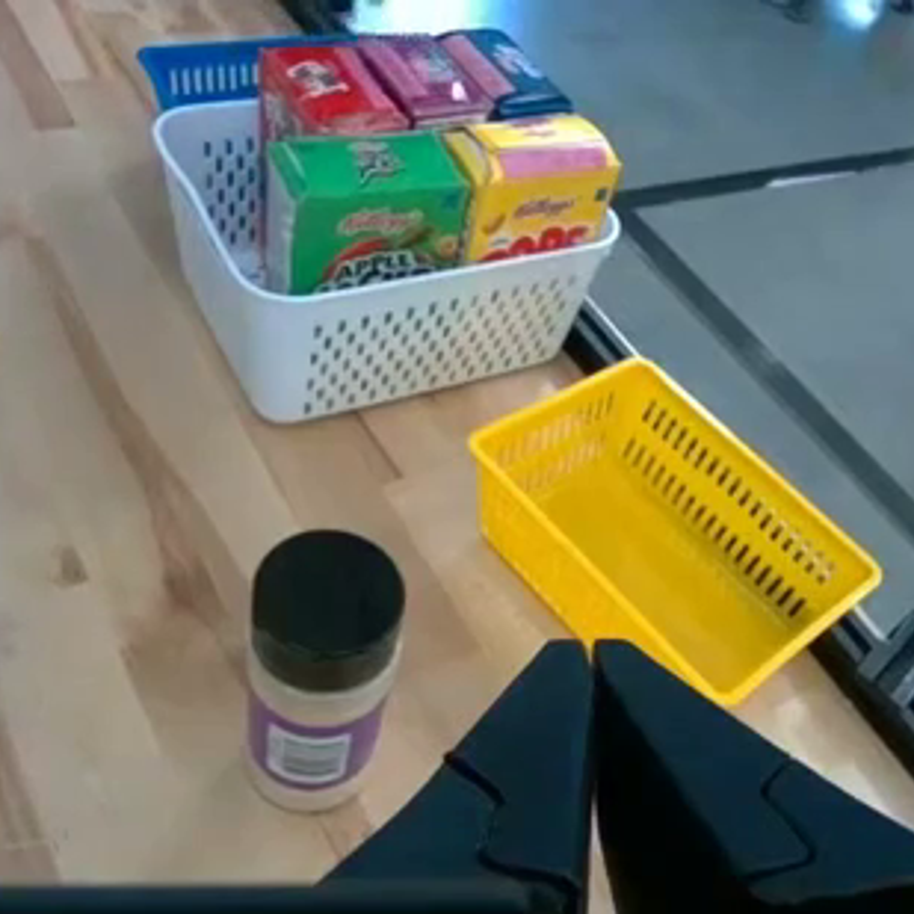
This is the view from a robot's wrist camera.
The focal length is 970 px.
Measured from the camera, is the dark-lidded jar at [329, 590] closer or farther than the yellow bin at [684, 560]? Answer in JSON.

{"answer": "closer"}

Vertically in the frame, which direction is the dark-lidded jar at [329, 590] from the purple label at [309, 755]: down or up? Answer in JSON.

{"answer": "up"}

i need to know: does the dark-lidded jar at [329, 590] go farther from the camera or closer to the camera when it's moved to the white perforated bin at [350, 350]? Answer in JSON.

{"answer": "farther"}

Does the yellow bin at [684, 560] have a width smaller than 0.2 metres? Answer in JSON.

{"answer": true}

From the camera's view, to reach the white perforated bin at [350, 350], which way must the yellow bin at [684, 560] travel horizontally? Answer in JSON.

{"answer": "left"}

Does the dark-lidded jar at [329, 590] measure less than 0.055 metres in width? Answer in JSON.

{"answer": true}

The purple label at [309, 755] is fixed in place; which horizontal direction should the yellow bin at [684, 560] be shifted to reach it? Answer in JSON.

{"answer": "left"}

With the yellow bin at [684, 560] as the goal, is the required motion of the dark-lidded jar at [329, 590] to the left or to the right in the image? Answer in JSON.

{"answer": "right"}

